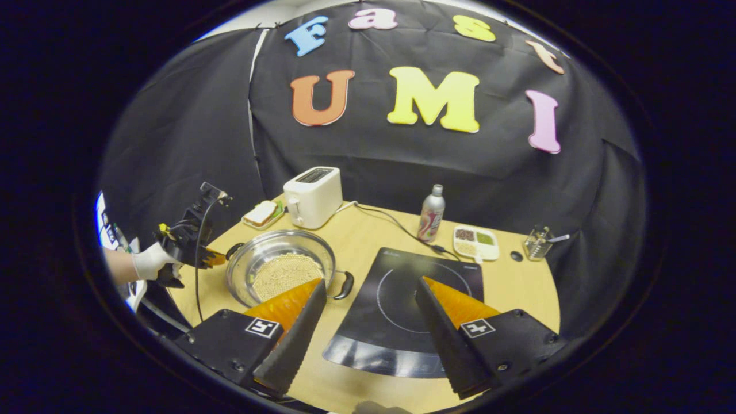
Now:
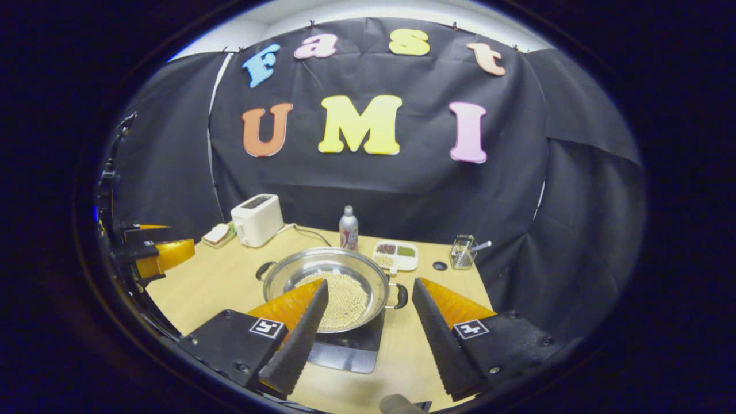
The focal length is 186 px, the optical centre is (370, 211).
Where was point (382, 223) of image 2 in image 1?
[456, 206]
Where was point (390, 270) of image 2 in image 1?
[474, 259]
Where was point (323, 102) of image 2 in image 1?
[391, 71]
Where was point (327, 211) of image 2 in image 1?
[394, 188]
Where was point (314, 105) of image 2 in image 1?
[380, 74]
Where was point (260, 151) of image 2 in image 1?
[314, 120]
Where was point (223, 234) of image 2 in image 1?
[269, 213]
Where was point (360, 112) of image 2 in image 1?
[435, 85]
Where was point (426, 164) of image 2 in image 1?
[505, 147]
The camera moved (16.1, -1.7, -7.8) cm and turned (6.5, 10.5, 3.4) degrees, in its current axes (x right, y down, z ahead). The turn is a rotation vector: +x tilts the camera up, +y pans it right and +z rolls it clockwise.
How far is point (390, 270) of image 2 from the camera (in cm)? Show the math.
Same point in image 1: (474, 259)
Lens distortion: too large to triangulate
Depth ≈ 55.6 cm
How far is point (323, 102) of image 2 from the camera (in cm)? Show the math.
Same point in image 1: (391, 71)
Lens distortion: too large to triangulate
Depth ≈ 70.2 cm
